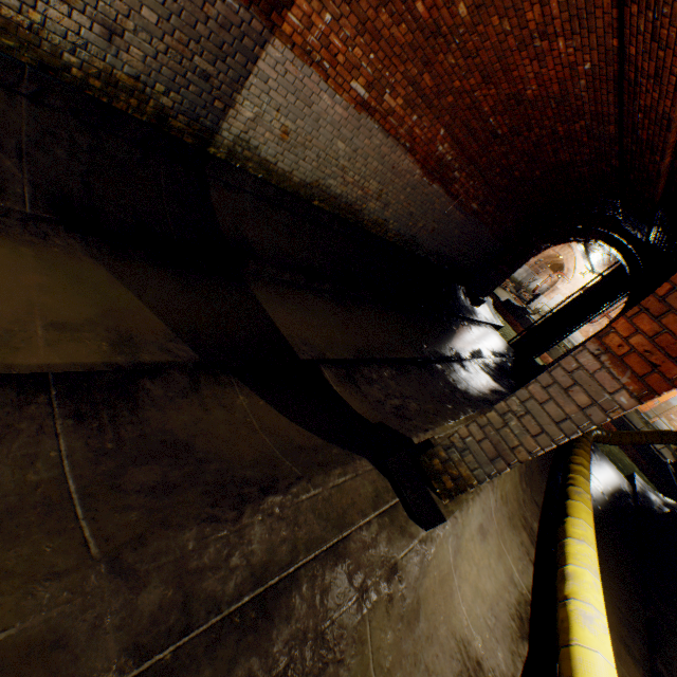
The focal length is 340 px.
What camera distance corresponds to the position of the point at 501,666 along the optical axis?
112 inches

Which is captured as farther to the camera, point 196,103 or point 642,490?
point 642,490

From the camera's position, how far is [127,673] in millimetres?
1290

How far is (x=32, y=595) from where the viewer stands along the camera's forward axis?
1.27 m

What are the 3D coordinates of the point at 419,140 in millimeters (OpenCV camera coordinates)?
(1461, -3582, 6113)

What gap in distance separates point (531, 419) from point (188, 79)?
4.91 m

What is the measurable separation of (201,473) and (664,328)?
2.93m

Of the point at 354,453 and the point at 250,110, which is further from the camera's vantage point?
the point at 250,110

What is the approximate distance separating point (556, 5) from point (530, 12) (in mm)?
290

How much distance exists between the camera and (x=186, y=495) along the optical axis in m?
1.94

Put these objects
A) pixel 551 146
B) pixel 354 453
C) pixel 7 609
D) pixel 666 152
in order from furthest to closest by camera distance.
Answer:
pixel 551 146 → pixel 666 152 → pixel 354 453 → pixel 7 609

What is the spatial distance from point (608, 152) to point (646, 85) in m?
2.87

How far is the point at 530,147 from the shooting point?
7.11 meters

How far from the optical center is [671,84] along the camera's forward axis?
12.9ft

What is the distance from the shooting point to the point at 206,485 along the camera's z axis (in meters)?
2.07

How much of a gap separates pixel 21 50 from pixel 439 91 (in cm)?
523

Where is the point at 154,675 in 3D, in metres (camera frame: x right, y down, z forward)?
(-0.72, 1.32, 1.33)

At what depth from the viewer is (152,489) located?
75.2 inches

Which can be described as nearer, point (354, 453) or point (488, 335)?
point (354, 453)

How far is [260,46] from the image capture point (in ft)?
12.9

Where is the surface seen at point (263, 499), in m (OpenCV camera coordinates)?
(-0.46, 1.00, 2.09)

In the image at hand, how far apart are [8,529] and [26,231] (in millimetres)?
2523

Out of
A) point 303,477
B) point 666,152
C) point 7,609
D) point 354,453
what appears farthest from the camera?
point 666,152
